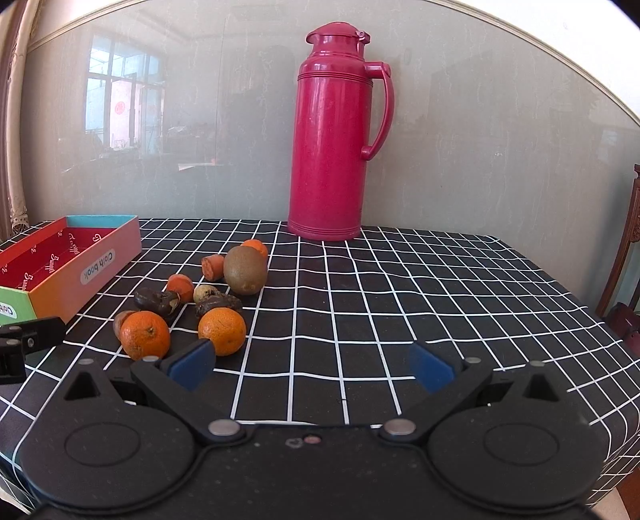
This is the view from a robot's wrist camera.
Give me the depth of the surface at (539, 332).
272 millimetres
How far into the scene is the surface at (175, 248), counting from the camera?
421 millimetres
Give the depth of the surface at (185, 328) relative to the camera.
255 millimetres
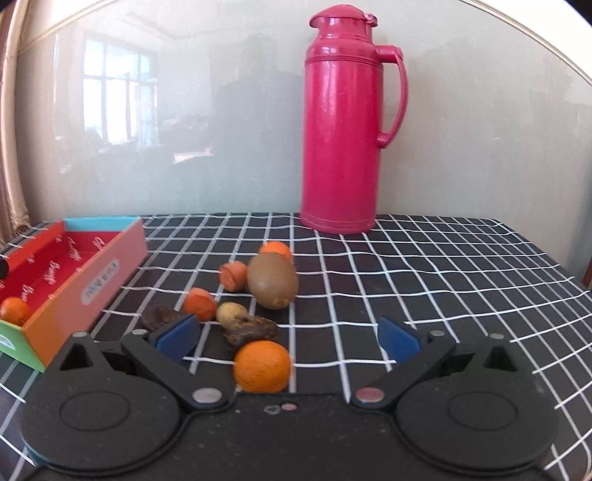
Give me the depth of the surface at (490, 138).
459 millimetres
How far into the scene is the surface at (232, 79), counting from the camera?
435 millimetres
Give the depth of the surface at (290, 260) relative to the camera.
272 millimetres
